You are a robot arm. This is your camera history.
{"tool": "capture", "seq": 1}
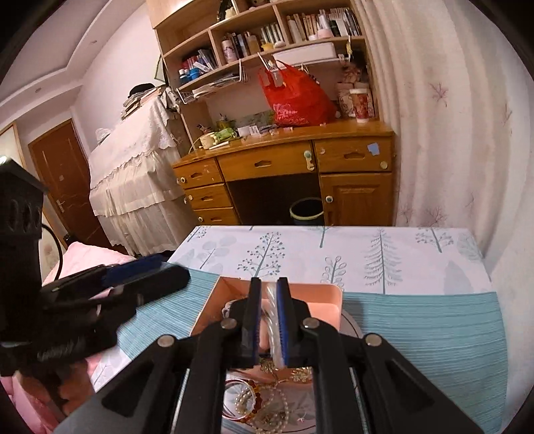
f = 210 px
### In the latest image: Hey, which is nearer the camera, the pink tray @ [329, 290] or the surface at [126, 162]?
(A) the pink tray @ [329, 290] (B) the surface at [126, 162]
A

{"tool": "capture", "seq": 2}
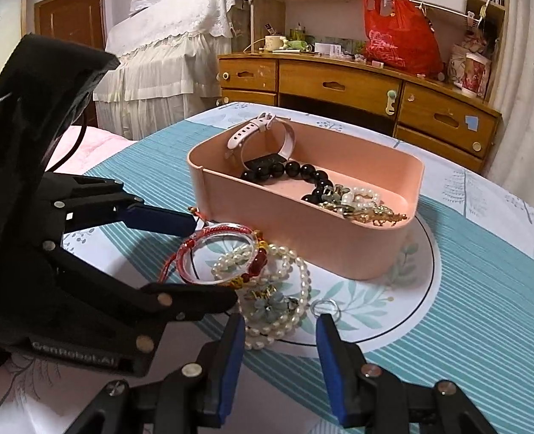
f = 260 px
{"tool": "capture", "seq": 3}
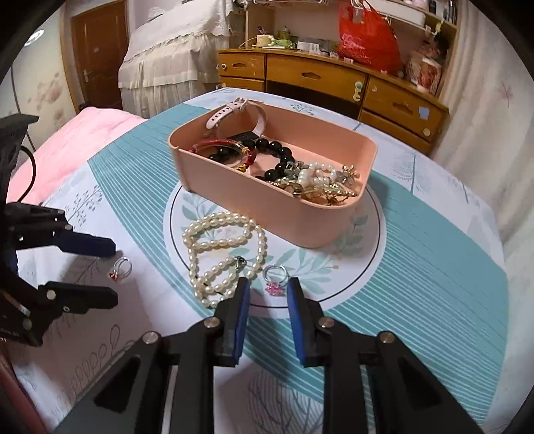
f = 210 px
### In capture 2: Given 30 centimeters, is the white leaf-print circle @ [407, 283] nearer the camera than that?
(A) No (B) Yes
B

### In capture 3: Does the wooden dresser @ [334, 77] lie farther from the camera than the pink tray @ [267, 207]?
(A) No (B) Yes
B

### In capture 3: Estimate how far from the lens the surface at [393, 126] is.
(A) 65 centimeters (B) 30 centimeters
A

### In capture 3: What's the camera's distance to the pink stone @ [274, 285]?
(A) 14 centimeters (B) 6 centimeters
A

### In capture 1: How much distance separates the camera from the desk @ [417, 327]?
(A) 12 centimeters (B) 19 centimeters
B

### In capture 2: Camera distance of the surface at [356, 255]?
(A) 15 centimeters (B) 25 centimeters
A

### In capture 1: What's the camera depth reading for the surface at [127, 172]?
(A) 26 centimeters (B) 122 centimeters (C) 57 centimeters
B

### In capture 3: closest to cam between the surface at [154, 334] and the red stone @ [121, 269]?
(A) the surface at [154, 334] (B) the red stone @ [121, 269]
A

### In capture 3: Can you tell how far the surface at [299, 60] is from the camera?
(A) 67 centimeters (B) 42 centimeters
A

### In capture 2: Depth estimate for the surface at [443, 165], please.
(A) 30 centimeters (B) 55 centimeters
A

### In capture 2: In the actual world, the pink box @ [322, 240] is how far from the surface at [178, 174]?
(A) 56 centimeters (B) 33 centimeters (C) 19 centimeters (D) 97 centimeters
C

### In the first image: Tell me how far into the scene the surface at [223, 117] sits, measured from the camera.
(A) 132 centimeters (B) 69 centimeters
A

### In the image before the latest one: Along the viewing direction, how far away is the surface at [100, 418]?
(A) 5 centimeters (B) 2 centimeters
A

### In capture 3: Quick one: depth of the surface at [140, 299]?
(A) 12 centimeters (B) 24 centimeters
A

